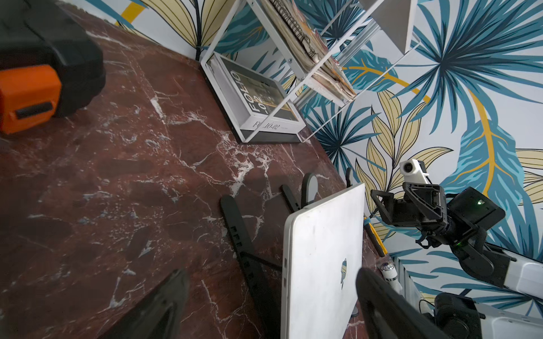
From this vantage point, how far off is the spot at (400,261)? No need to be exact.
The depth is 74 cm.
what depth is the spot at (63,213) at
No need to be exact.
Estimated at 16 cm.
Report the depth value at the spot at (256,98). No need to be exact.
Depth: 44 cm.
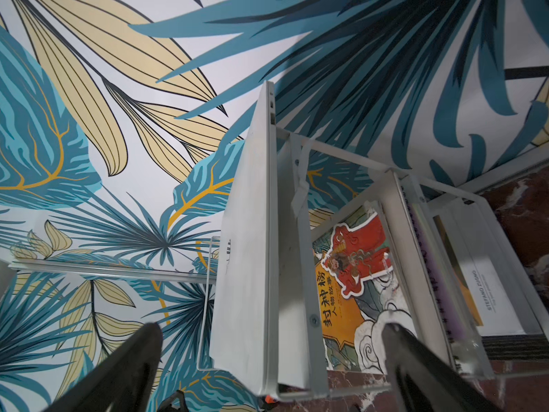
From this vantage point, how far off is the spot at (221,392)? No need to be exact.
The depth is 90 cm.
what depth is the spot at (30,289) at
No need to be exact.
Estimated at 79 cm.
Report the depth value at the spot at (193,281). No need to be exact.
Depth: 101 cm.
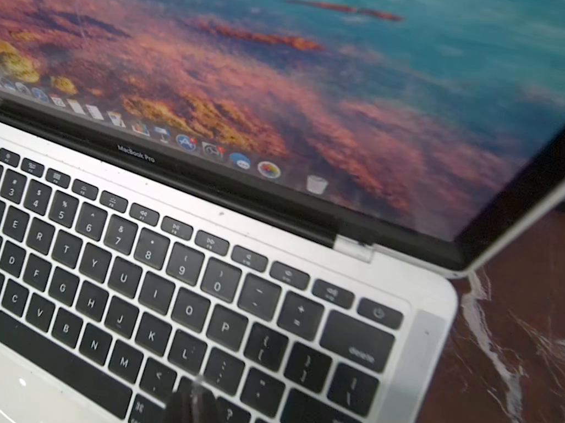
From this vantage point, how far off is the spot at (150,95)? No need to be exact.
The depth is 14 cm.
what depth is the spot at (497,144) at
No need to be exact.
Estimated at 12 cm.
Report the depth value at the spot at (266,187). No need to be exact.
Depth: 17 cm.
